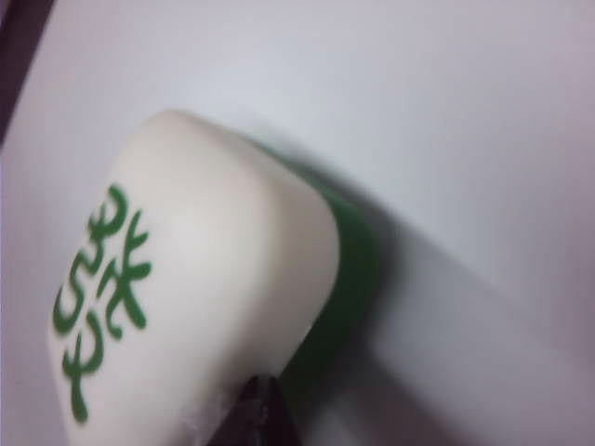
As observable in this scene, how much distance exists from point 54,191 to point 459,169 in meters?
0.304

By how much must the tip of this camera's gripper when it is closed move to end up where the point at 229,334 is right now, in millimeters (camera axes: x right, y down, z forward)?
(-8, -12, -1)

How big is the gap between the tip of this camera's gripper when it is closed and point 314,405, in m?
0.061

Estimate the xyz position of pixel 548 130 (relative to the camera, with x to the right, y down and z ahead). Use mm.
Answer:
(68, -25, 117)

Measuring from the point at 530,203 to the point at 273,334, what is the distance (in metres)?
0.078

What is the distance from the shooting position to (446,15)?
5.62 inches

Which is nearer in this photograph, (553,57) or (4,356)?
(553,57)

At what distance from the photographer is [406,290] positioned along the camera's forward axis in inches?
5.34

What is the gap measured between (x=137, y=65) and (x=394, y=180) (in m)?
0.210

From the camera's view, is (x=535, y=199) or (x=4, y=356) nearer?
(x=535, y=199)

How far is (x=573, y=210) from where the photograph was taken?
0.362 ft

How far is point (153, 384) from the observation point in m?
0.100

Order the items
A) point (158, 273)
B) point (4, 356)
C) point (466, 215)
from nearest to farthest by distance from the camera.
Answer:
point (158, 273)
point (466, 215)
point (4, 356)

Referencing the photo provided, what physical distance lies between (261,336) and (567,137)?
96 millimetres

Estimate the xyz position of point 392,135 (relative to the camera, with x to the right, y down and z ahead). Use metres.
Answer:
(0.032, -0.030, 0.149)

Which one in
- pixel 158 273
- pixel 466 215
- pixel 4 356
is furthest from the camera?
pixel 4 356

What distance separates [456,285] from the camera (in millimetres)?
126

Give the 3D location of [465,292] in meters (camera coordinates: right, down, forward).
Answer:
(0.048, 0.021, 0.124)

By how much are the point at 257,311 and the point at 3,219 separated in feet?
1.254

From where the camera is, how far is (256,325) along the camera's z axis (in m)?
0.095

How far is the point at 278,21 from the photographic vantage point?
197 mm

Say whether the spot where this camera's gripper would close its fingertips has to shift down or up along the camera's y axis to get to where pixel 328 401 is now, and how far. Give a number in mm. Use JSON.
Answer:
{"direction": "down", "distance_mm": 25}

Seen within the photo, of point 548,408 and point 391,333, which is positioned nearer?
point 548,408

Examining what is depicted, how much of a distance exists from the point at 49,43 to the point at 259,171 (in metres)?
0.375

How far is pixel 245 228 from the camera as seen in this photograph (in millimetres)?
95

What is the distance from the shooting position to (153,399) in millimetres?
100

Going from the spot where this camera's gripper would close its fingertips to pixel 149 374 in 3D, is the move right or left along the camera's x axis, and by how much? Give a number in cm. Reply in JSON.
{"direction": "left", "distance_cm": 2.7}
